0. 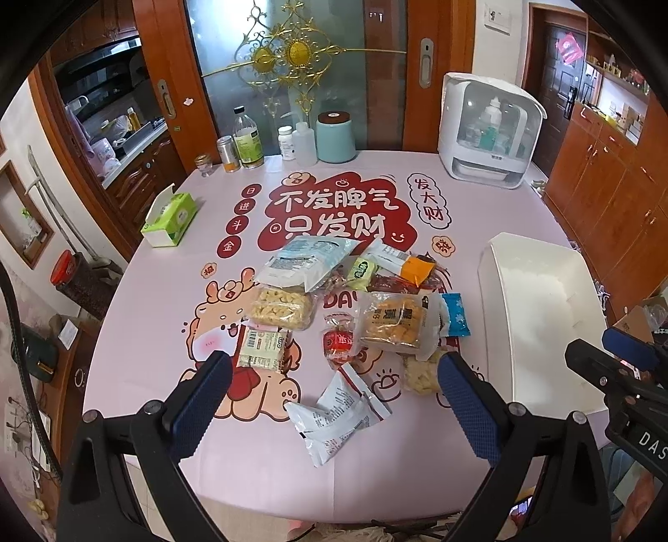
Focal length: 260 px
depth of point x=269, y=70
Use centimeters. 52.4cm
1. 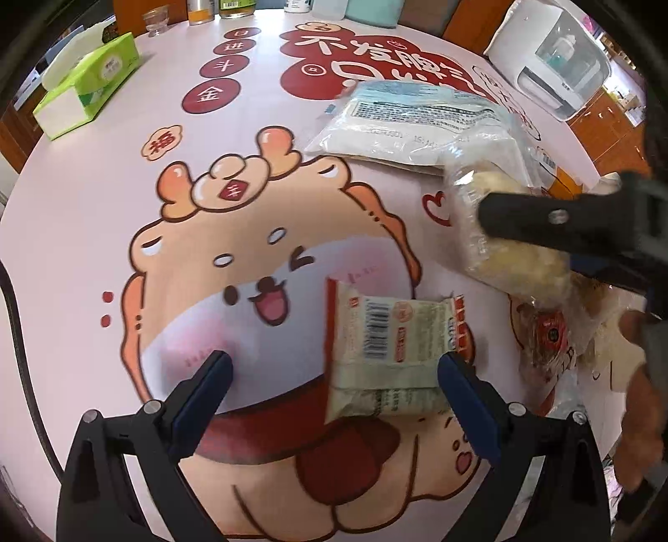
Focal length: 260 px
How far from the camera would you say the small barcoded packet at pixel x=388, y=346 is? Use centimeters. 11.8cm
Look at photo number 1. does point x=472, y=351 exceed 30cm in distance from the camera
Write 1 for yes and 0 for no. 0
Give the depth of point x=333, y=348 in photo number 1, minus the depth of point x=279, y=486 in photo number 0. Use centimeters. -12.3cm
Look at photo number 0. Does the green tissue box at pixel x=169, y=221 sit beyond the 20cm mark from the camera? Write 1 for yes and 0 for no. 1
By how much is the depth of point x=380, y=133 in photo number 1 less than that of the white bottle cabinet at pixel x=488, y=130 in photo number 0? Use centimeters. 33.9cm
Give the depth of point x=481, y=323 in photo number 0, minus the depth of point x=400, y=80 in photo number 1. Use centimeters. 15.1cm
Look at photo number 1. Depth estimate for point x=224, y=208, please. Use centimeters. 14.2cm
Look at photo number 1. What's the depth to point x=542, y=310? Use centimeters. 12.6cm
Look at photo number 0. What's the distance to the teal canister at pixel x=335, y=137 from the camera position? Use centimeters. 60.0cm
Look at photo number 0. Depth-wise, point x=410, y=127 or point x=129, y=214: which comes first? point x=410, y=127
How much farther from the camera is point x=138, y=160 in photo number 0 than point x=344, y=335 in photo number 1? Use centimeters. 100.2cm
